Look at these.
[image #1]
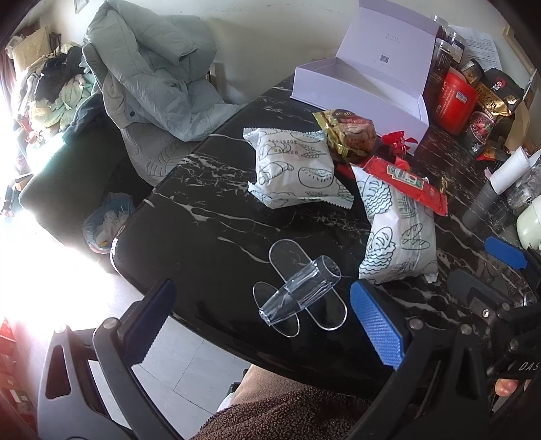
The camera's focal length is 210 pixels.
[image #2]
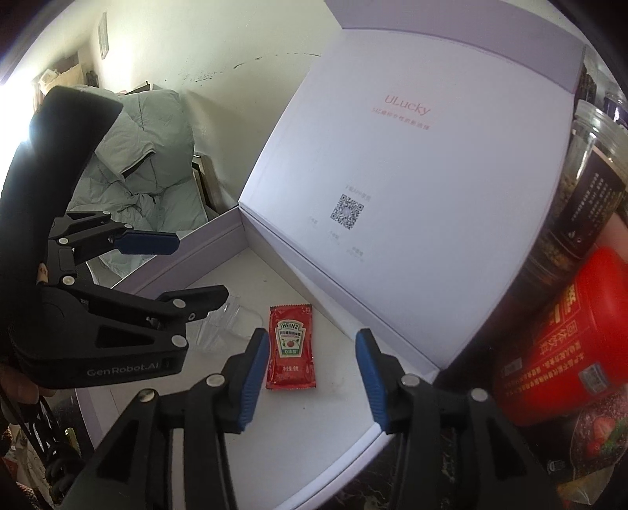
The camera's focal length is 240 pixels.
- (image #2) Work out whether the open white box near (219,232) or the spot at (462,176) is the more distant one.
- The open white box near (219,232).
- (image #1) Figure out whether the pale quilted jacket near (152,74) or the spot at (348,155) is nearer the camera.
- The spot at (348,155).
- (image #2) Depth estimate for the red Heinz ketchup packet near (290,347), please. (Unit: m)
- 0.187 m.
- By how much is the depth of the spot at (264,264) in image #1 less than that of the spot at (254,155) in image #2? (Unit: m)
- 0.359 m.
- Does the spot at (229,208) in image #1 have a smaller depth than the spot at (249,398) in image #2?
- No.
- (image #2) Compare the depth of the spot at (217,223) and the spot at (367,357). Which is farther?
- The spot at (217,223).
